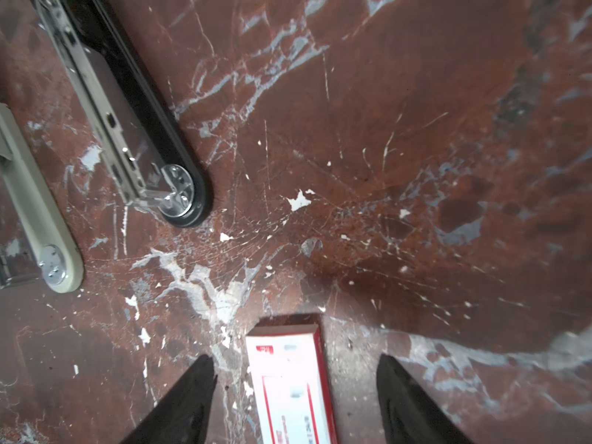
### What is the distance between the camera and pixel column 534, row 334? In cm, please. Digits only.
10.7

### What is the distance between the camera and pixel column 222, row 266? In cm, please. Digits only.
15.0

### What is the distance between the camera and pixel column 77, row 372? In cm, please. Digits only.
19.7

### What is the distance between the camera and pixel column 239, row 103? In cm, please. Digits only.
14.0

